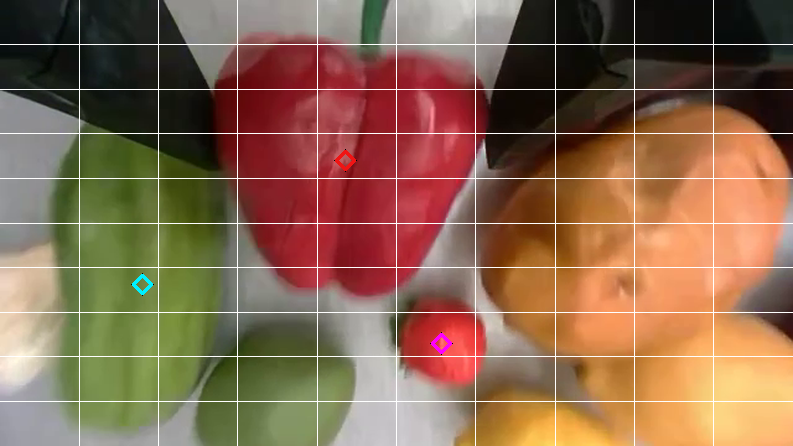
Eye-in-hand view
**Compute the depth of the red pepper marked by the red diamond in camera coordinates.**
85 millimeters

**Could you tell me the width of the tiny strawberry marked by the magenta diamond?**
30 millimeters

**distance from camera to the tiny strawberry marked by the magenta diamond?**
135 millimeters

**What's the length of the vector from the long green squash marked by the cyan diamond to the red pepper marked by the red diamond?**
76 millimeters

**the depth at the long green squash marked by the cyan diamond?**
115 millimeters

